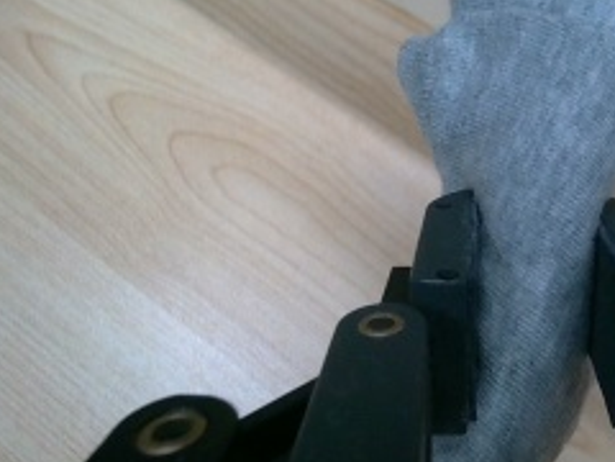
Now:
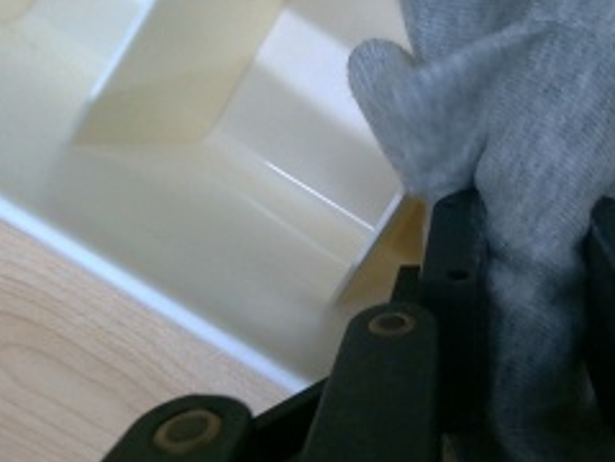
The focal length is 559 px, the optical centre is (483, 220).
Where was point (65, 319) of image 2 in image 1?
[276, 146]
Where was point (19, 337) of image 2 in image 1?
[236, 159]
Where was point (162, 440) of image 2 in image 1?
on the gripper
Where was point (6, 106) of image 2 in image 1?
out of view
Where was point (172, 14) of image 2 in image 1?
out of view
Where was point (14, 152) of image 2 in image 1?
out of view
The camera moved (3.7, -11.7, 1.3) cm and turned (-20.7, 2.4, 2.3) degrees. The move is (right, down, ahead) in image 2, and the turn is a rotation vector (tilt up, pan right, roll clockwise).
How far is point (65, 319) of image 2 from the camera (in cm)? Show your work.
In image 1: (276, 146)
Lens distortion: small
Corrected for the turn = (276, 146) rotated by (20.7, -2.4, -2.3) degrees = (213, -73)
Shift in y = -73 - 319 = -392 px
Pixels from centre = -73 - 220 = -293 px
Depth = (focal length * move down - pixels from centre * move ahead) / shift = (559 * (-11.7) - (-293) * 1.3) / (-392) = (-6540.3 - (-380.9)) / (-392) = -6159.4 / (-392) = 15.7 cm
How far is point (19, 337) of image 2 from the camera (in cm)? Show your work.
In image 1: (236, 159)
Lens distortion: small
Corrected for the turn = (236, 159) rotated by (20.7, -2.4, -2.3) degrees = (170, -55)
Shift in y = -55 - 337 = -392 px
Pixels from centre = -55 - 220 = -275 px
Depth = (focal length * move down - pixels from centre * move ahead) / shift = (559 * (-11.7) - (-275) * 1.3) / (-392) = (-6540.3 - (-357.5)) / (-392) = -6182.8 / (-392) = 15.8 cm
